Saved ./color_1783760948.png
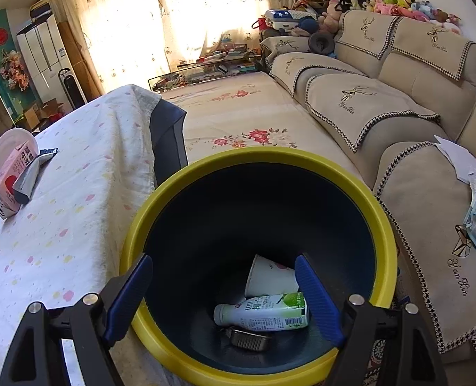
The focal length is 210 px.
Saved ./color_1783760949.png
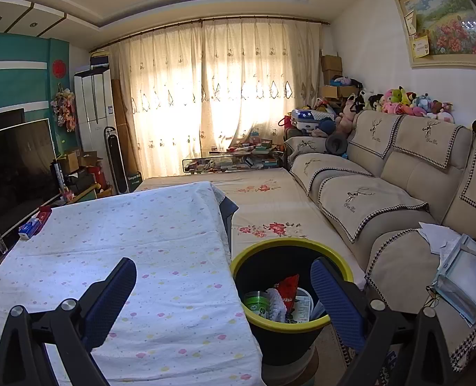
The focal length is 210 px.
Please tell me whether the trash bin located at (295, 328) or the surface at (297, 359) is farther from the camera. Between the trash bin located at (295, 328) and the surface at (297, 359), the more distant from the lens is the surface at (297, 359).
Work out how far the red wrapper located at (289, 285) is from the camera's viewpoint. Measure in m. The camera sees the red wrapper located at (289, 285) at a depth of 0.396 meters.
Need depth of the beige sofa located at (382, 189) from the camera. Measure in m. The camera sees the beige sofa located at (382, 189) at a depth of 1.060 meters.
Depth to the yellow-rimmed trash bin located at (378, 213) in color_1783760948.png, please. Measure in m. Judging by eye, the yellow-rimmed trash bin located at (378, 213) in color_1783760948.png is 0.153 meters from the camera.
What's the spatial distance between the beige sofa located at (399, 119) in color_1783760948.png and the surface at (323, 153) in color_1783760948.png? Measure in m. The direct distance between the beige sofa located at (399, 119) in color_1783760948.png and the surface at (323, 153) in color_1783760948.png works out to 0.408 meters.
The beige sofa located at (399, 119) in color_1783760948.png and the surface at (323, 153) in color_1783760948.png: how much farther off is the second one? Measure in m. The difference in camera distance, the surface at (323, 153) in color_1783760948.png minus the beige sofa located at (399, 119) in color_1783760948.png, is 0.335 meters.
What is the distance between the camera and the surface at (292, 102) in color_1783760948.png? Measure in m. The z-distance from the camera to the surface at (292, 102) in color_1783760948.png is 1.363 meters.
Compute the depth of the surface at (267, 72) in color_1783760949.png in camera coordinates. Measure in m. The photo places the surface at (267, 72) in color_1783760949.png at a depth of 2.509 meters.
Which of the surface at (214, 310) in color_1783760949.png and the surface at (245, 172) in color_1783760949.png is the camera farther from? Between the surface at (214, 310) in color_1783760949.png and the surface at (245, 172) in color_1783760949.png, the object deeper in the scene is the surface at (245, 172) in color_1783760949.png.
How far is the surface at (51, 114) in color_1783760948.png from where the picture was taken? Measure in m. The depth at the surface at (51, 114) in color_1783760948.png is 1.470 meters.
